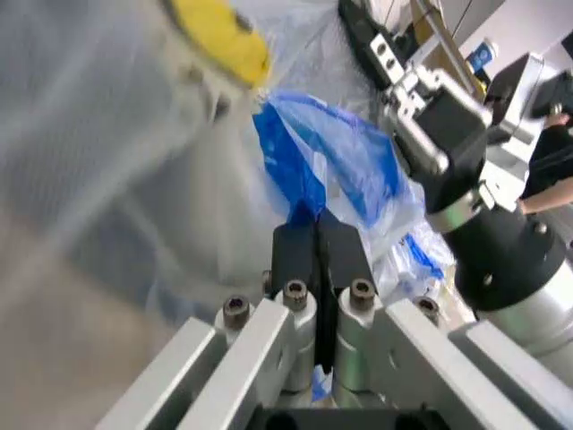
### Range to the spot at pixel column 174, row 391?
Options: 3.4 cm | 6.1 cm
6.1 cm

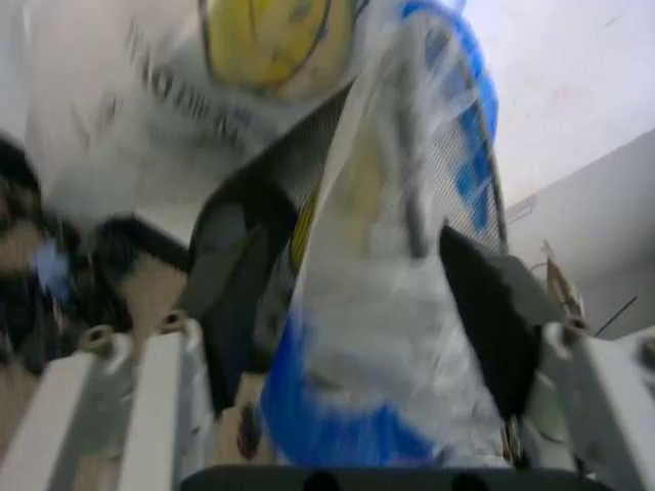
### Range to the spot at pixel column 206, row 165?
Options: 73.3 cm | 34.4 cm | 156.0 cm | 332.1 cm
34.4 cm

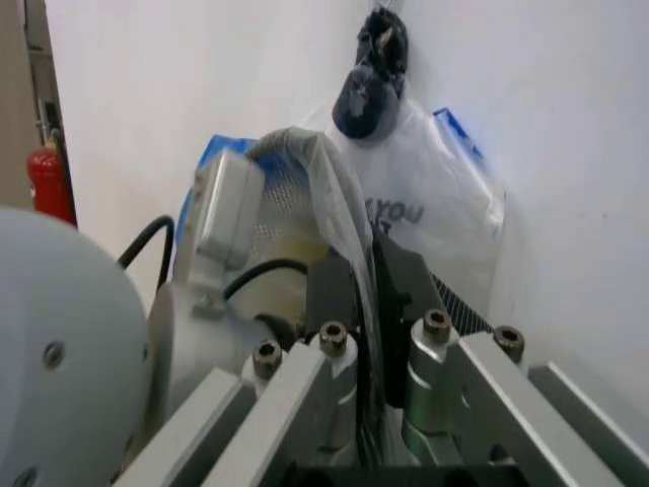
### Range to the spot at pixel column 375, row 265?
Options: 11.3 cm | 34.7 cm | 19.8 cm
11.3 cm

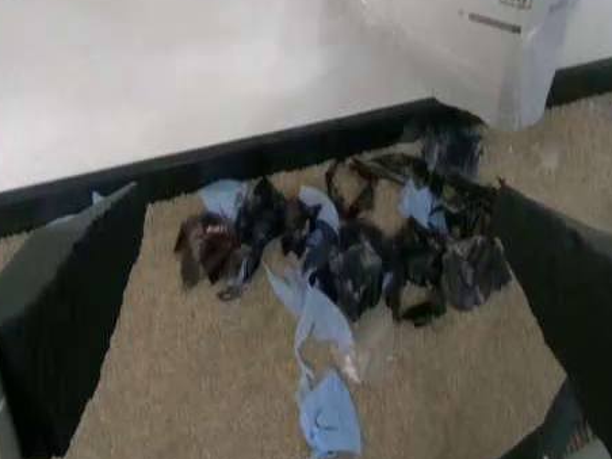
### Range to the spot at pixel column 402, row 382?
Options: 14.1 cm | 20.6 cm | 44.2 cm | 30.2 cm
44.2 cm

